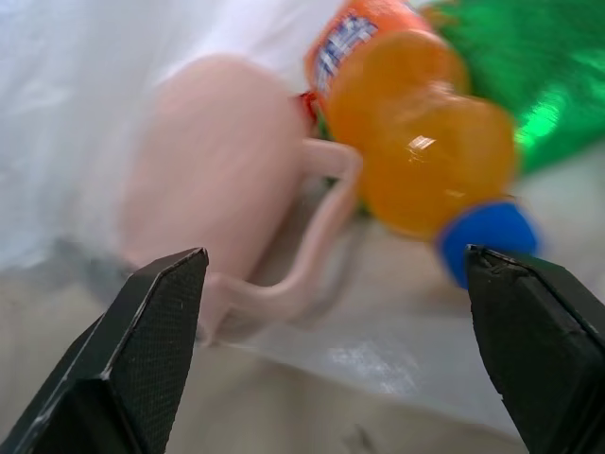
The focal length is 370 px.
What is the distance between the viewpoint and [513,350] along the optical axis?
7.5 centimetres

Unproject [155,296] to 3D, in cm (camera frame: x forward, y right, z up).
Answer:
(7.0, -2.7, -1.3)

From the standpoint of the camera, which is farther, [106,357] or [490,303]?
[490,303]

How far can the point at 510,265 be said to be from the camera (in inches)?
3.11

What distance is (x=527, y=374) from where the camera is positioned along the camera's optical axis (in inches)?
2.76

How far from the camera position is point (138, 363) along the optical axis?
0.063 meters

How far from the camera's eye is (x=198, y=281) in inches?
3.80

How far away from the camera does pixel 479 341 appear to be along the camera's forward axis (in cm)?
8.9

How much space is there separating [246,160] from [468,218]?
85 mm

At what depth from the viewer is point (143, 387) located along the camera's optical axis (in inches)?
2.53

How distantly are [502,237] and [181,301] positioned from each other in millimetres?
86

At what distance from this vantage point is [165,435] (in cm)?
7.1

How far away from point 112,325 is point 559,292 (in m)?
0.079

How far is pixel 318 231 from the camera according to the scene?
5.28 inches

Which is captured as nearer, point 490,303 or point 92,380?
point 92,380

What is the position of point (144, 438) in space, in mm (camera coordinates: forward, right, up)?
(63, -26, -36)

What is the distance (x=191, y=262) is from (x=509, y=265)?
73mm

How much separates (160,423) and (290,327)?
0.077 meters

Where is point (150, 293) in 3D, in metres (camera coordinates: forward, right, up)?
(0.070, -0.028, -0.013)
